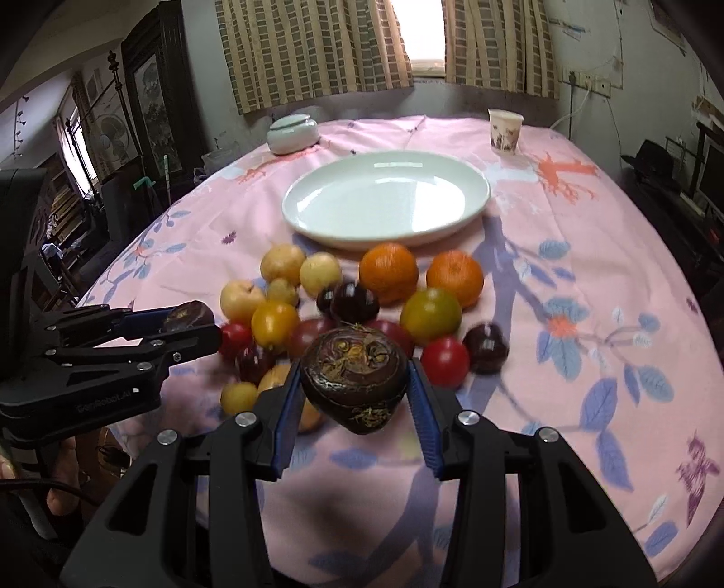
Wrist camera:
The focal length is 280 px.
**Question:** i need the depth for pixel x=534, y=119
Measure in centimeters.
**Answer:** 84.4

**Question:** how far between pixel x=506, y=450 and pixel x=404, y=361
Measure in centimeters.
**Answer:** 5.5

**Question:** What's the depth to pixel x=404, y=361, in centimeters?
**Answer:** 10.9

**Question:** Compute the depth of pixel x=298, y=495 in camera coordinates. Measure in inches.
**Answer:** 4.5

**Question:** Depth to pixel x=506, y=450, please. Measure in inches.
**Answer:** 2.5

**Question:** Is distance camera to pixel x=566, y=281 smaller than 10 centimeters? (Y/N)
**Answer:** N

